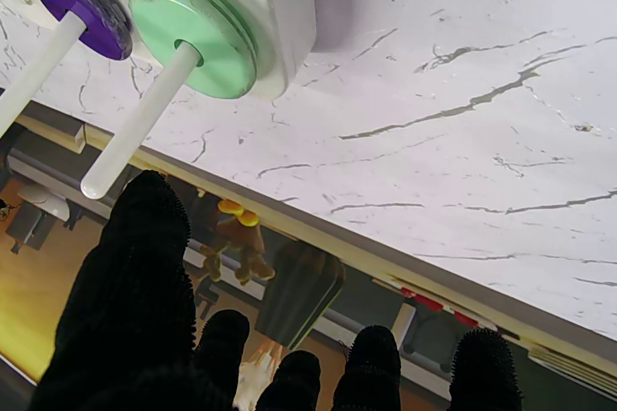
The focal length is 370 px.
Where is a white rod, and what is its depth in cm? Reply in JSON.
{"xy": [113, 159], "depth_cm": 14.5}
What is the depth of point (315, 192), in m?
0.359
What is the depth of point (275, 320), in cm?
66.1
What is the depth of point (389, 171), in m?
0.257
